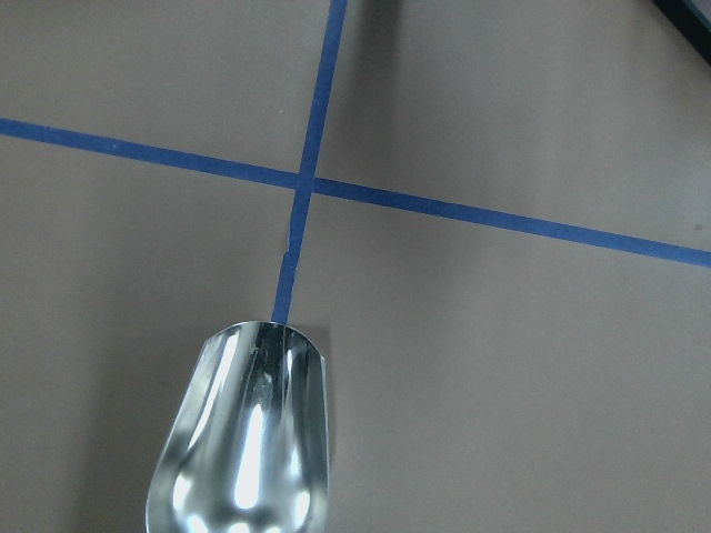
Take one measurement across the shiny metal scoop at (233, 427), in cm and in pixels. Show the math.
True span ≈ 8.9 cm
Edges: (171, 427), (327, 427)
Apparent span = 327 − 171 = 156 px
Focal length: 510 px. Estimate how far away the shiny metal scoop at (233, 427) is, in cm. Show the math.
Depth = focal length × true span ÷ apparent span = 510 × 8.9 ÷ 156 = 29.1 cm
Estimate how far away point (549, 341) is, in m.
0.33
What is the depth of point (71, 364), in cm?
31.2
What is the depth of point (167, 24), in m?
0.32
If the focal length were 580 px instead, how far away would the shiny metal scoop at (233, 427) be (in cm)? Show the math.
Depth = focal length × true span ÷ apparent span = 580 × 8.9 ÷ 156 = 33.1 cm
